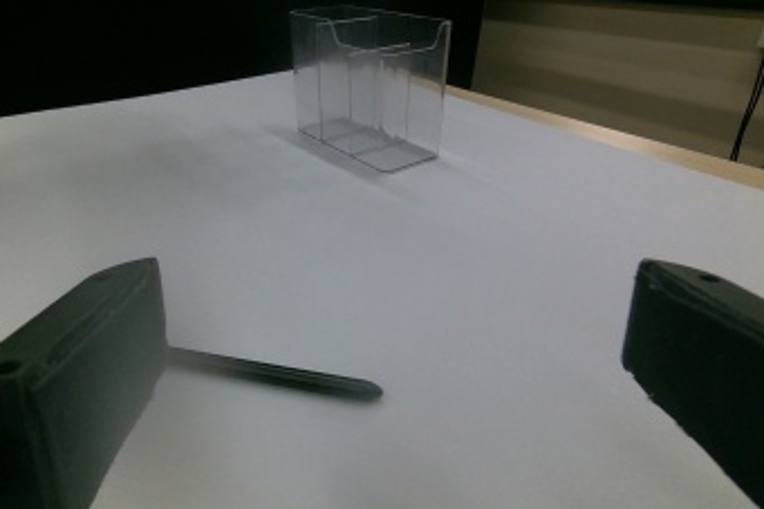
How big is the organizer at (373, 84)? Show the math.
Physical size ~ 12.5 cm
Edge pixels: (358, 162), (372, 10)
Size in the image = sqrt((372 - 358)**2 + (162 - 10)**2) = 153 px
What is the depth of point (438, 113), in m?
0.360
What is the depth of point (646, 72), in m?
1.277
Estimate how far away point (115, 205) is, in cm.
32.5
